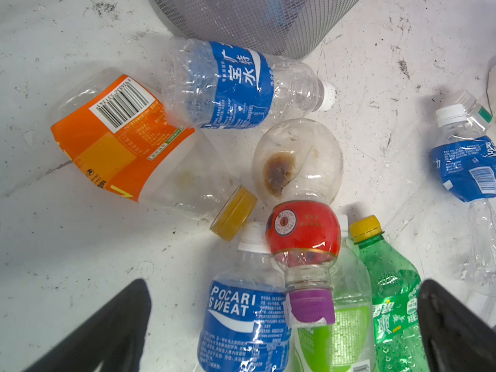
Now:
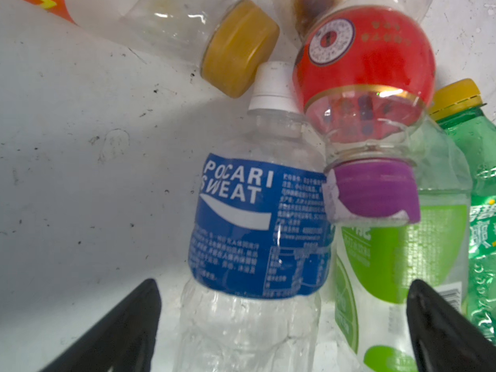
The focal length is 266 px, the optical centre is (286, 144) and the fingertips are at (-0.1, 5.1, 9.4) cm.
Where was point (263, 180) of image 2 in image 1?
[250, 301]
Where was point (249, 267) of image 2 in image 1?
[241, 358]
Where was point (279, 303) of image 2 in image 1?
out of view
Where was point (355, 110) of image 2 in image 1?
[299, 259]
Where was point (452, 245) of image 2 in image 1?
[361, 334]
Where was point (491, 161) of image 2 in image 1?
[387, 273]
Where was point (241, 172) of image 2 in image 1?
[236, 296]
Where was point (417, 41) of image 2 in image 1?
[329, 220]
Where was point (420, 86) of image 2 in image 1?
[332, 244]
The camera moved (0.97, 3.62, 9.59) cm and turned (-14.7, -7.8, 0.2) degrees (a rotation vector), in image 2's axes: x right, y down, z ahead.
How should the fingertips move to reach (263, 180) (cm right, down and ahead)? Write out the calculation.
In image 1: (250, 301)
Lens distortion: small, but non-square pixels can throw off triangulation
Estimated depth ≈ 9.8 cm
Right of the camera = (x - centre x) * depth / focal length = (263 - 286) * 9.8 / 266 = -0.8 cm
Down from the camera = (y - centre y) * depth / focal length = (180 - 144) * 9.8 / 266 = 1.3 cm
From the fingertips = (right, down, depth) - fingertips = (-0.8, 1.3, 9.8) - (-0.1, 5.1, 9.4) = (-0.7, -3.8, 0.4) cm
Is that point where the fingertips would close? no
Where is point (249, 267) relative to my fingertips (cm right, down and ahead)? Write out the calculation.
In image 1: (241, 358)
Lens distortion: small
With the camera's turn undone = (241, 358) rotated by (14.7, 7.8, -0.2) degrees = (282, 261)
Disparity in x = 282 - 249 = 33 px
Pixels from centre = 282 - 286 = -4 px
Depth = (focal length * move right - pixels from centre * move ahead) / disparity = (266 * 0.97 - (-4) * 9.59) / 33 = (258.02 - (-38.36)) / 33 = 296.38 / 33 = 9.0 cm
Right of the camera ≈ -1.2 cm
Down from the camera ≈ 3.9 cm
From the fingertips = (right, down, depth) - fingertips = (-1.2, 3.9, 9.0) - (-0.1, 5.1, 9.4) = (-1.1, -1.2, -0.4) cm
Is that point where the fingertips would close? maybe
